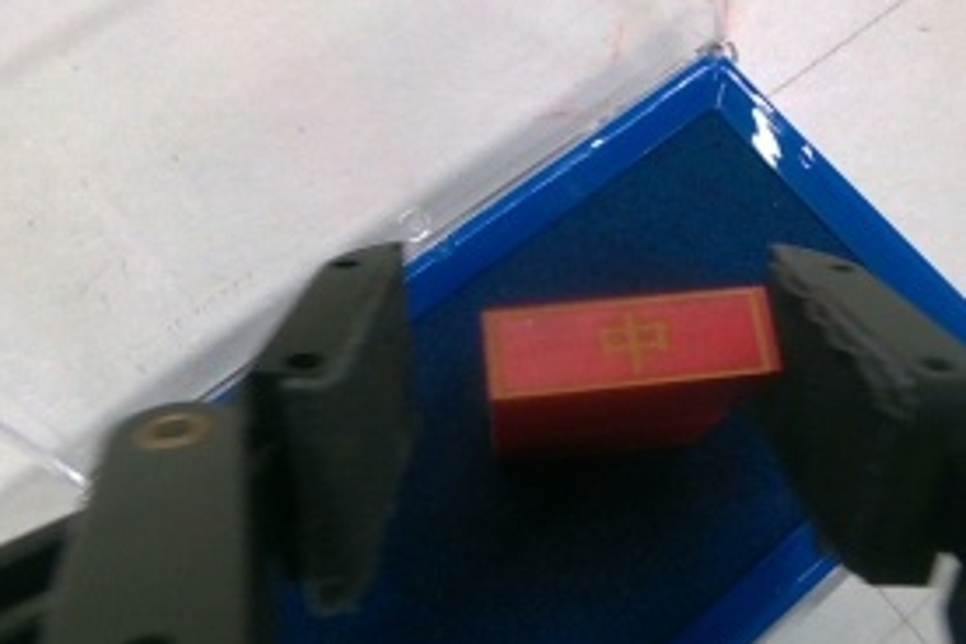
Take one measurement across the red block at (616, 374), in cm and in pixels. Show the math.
Actual size ≈ 3.1 cm
Endpoints: (487, 386), (777, 360)
Size in the image = sqrt((777 - 487)^2 + (386 - 360)^2) = 291 px
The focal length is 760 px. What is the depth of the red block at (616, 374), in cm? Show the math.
Distance = focal length * actual size / size in the image = 760 * 3.1 / 291 = 8.1 cm
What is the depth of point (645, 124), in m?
0.14
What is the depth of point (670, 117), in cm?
13.9
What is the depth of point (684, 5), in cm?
16.6
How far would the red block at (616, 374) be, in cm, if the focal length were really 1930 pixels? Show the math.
Distance = focal length * actual size / size in the image = 1930 * 3.1 / 291 = 20.6 cm
